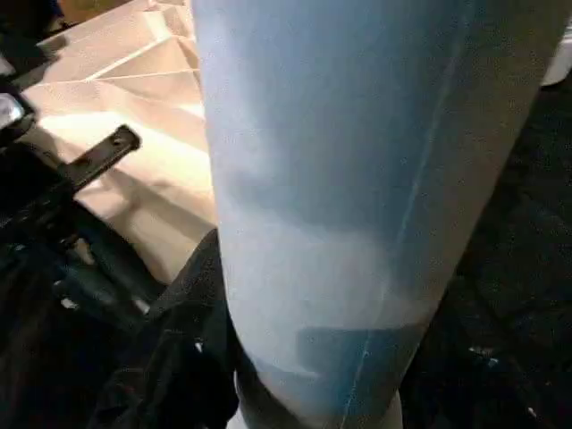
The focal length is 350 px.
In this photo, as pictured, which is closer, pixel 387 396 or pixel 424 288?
pixel 424 288

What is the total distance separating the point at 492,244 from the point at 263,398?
0.209m

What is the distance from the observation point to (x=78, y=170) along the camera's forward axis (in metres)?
0.187

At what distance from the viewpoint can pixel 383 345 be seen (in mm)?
63

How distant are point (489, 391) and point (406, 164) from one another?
0.047 m

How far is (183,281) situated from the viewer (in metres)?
0.079

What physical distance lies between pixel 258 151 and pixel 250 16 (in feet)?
0.049

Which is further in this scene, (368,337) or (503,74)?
(368,337)

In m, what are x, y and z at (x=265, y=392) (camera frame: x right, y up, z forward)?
(-0.004, -0.037, 0.076)

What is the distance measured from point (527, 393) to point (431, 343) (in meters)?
0.019

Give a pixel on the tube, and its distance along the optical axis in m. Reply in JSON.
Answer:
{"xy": [340, 179], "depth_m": 0.043}

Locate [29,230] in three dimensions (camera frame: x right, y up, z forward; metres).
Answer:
(-0.127, -0.006, 0.175)

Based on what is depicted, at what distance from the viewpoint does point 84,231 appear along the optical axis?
0.189 meters

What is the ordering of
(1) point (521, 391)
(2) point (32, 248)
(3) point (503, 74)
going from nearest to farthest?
(3) point (503, 74)
(1) point (521, 391)
(2) point (32, 248)

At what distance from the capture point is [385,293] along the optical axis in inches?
2.14

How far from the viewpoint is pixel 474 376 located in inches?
2.54

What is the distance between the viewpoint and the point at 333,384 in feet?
0.224

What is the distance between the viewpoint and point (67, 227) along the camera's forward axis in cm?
18.9
